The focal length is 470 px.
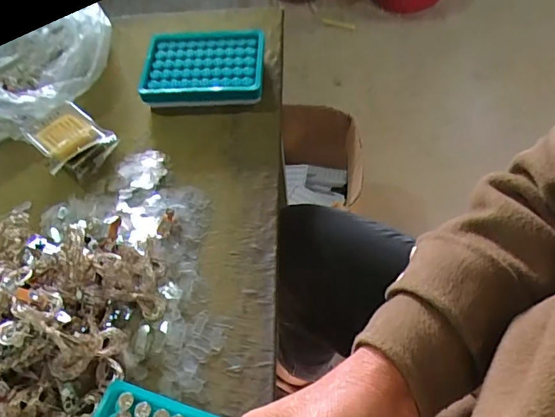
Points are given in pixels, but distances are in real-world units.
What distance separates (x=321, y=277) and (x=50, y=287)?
0.808ft

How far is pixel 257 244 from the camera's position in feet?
1.357

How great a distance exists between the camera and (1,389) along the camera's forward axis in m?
0.328

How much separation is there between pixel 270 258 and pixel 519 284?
194mm

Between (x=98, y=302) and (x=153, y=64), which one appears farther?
(x=153, y=64)

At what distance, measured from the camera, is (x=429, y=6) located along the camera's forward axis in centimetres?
156.7

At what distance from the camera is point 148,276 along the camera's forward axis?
389 mm

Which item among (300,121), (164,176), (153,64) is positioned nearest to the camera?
(164,176)

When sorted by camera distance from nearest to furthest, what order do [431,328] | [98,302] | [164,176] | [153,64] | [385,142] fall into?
1. [431,328]
2. [98,302]
3. [164,176]
4. [153,64]
5. [385,142]

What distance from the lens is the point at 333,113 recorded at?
41.00 inches

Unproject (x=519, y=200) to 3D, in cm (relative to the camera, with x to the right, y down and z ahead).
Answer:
(16.3, -0.5, 31.7)

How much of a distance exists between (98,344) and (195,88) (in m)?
0.275

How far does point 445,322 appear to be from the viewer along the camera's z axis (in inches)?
10.54

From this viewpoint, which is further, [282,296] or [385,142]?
[385,142]

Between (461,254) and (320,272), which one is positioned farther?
(320,272)

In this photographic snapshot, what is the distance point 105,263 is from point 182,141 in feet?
0.516

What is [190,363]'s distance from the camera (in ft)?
1.182

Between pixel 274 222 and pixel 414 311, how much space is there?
174mm

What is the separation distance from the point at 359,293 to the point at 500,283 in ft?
0.672

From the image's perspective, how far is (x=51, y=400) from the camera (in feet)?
1.144

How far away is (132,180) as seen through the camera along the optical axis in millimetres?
454

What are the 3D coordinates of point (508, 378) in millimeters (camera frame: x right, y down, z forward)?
(119, 88, 243)

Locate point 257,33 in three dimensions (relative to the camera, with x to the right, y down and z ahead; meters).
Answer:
(-0.022, -0.191, 0.515)
